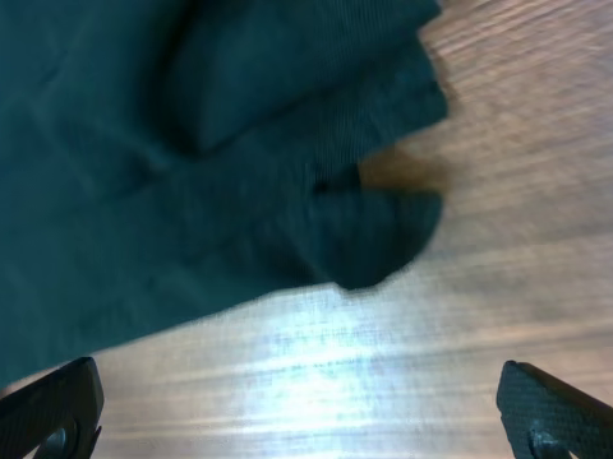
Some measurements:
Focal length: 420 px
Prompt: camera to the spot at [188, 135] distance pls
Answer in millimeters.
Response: About 140 millimeters

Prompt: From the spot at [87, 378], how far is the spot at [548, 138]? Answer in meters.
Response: About 0.124 meters

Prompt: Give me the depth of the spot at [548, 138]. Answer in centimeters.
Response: About 10.6 centimeters

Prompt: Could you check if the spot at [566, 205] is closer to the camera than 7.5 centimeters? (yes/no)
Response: No

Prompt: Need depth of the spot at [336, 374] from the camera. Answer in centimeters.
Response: About 16.1 centimeters

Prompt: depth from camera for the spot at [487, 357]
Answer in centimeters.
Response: About 13.3 centimeters

